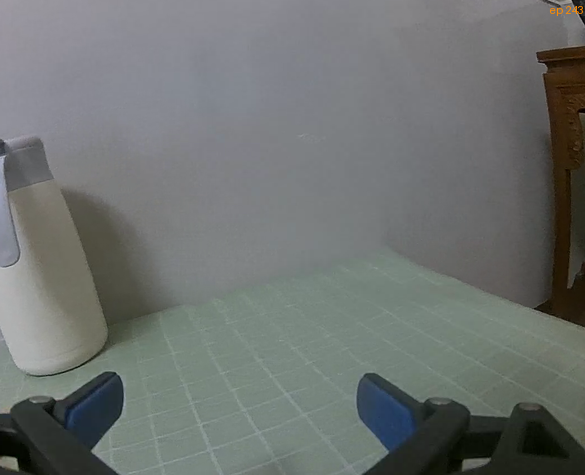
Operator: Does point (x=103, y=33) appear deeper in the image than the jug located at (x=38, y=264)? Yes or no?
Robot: Yes
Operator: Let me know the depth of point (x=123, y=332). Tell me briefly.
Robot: Roughly 476 millimeters.
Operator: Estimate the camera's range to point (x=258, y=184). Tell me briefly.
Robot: About 564 millimeters.
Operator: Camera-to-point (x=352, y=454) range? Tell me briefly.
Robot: Point (x=352, y=454) sits about 230 millimeters away.
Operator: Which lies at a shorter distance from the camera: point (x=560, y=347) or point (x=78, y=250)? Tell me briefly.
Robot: Point (x=560, y=347) is in front.
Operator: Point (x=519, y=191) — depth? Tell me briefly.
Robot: Estimated at 780 millimeters.
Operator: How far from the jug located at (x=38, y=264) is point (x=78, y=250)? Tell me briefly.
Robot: The distance is about 55 millimeters.
